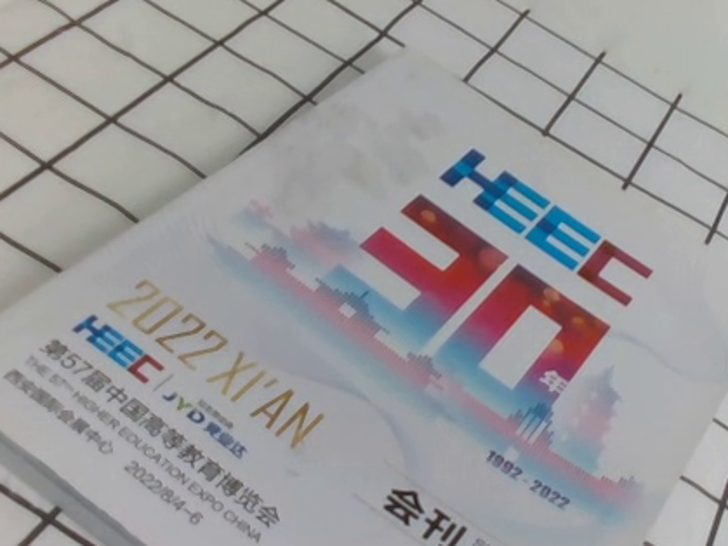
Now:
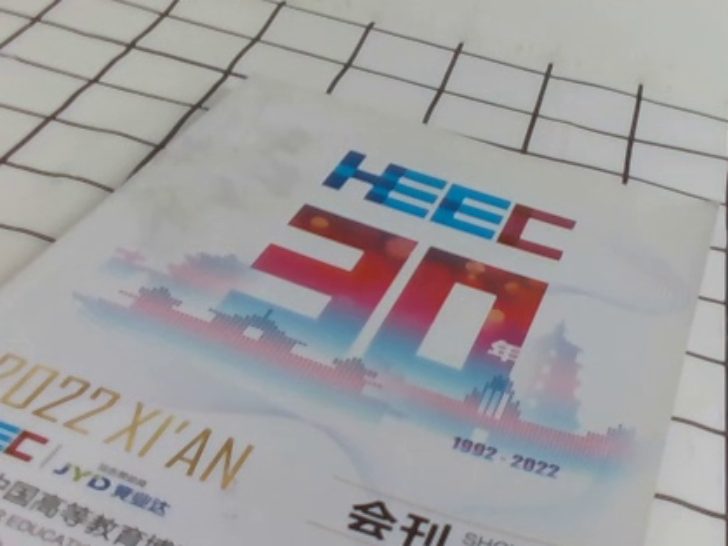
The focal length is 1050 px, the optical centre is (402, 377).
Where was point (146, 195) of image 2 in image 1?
[287, 152]
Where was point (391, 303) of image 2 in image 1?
[470, 311]
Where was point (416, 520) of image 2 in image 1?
[439, 516]
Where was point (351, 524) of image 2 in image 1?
[387, 505]
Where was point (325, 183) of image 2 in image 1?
[442, 177]
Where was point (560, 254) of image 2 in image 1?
[629, 300]
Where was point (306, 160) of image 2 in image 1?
[432, 150]
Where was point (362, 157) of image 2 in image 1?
[481, 158]
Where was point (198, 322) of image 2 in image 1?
[304, 289]
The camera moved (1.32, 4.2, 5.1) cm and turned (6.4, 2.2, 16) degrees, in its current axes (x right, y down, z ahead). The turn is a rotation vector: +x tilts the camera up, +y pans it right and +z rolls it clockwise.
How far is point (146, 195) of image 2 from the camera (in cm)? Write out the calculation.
Match in image 1: (287, 152)
Lens distortion: small
With the camera's turn undone = (287, 152) rotated by (-6.4, -2.2, -16) degrees = (208, 315)
Parallax in y = 315 - 195 = 120 px
Pixels from centre = 315 - 377 = -62 px
Depth = (focal length * move down - pixels from centre * move ahead) / parallax = (1050 * 4.2 - (-62) * 5.1) / 120 = (4410 - (-316.2)) / 120 = 4726.2 / 120 = 39.4 cm
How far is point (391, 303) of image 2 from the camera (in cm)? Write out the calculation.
Match in image 1: (470, 311)
Lens distortion: small
With the camera's turn undone = (470, 311) rotated by (-6.4, -2.2, -16) degrees = (426, 416)
Parallax in y = 416 - 303 = 113 px
Pixels from centre = 416 - 377 = 39 px
Depth = (focal length * move down - pixels from centre * move ahead) / parallax = (1050 * 4.2 - 39 * 5.1) / 113 = (4410 - 198.9) / 113 = 4211.1 / 113 = 37.3 cm
